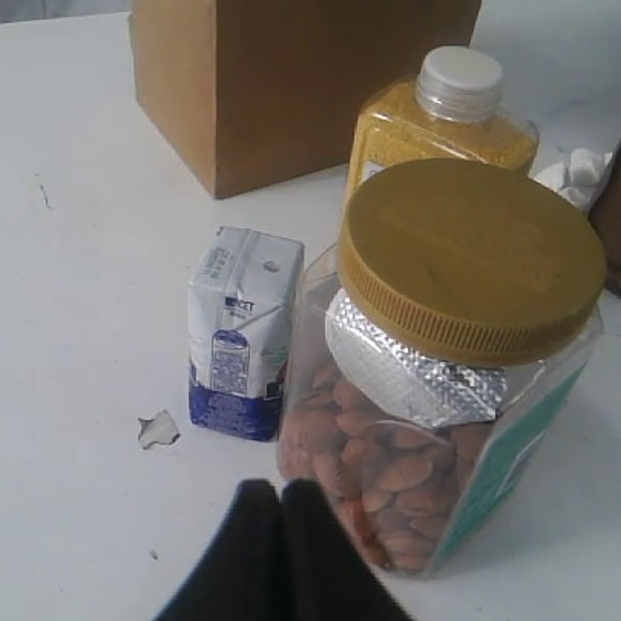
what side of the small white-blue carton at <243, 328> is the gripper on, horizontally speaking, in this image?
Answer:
right
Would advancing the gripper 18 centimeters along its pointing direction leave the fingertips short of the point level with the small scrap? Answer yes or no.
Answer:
yes
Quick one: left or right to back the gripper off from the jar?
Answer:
left
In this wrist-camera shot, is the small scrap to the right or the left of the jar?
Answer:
left
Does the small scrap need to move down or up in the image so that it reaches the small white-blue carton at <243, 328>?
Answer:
up
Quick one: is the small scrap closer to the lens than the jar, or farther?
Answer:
farther
